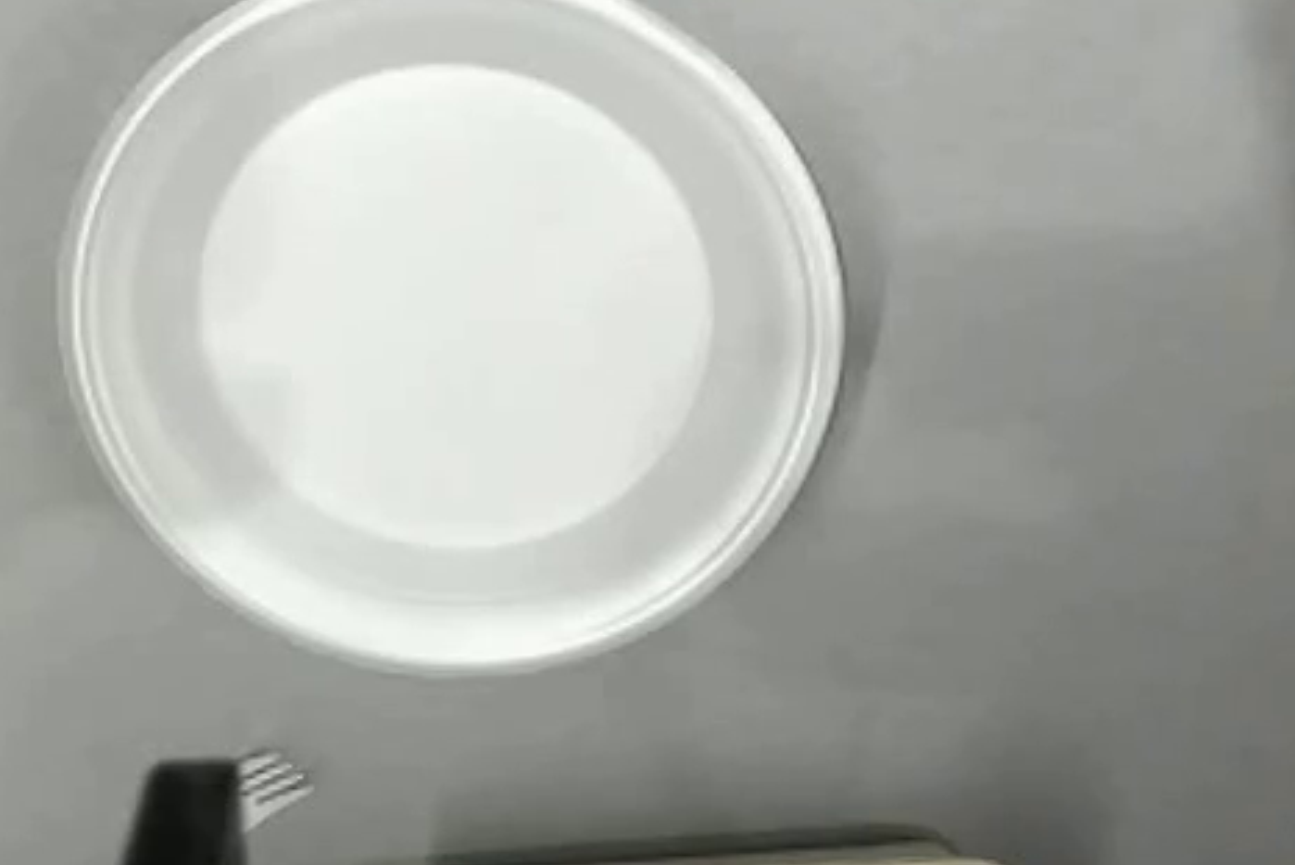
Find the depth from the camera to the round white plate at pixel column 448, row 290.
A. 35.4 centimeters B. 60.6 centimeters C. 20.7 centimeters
B

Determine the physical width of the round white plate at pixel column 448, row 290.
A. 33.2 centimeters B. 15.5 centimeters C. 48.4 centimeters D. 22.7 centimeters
D

